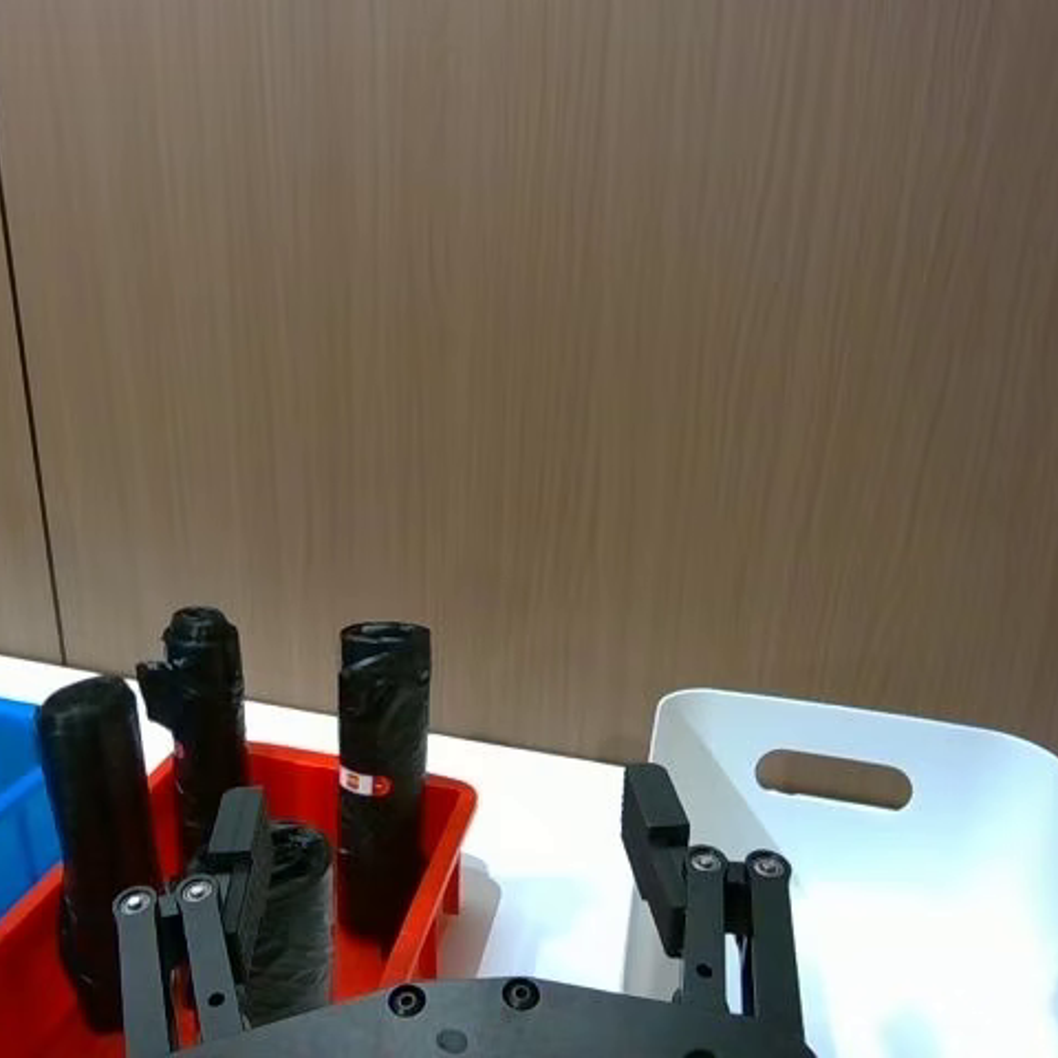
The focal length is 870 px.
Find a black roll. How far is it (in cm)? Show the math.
Position in the image: (89, 732)
Edge pixels: (65, 858), (152, 849)
Size in pixels = sqrt((152 - 65)**2 + (858 - 849)**2) = 87 px
Physical size ~ 3.6 cm
Distance from the camera = focal length * physical size / size in pixels = 870 * 3.6 / 87 = 36.0 cm
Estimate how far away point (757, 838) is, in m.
0.491
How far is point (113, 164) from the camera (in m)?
0.597
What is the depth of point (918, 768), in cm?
45.5
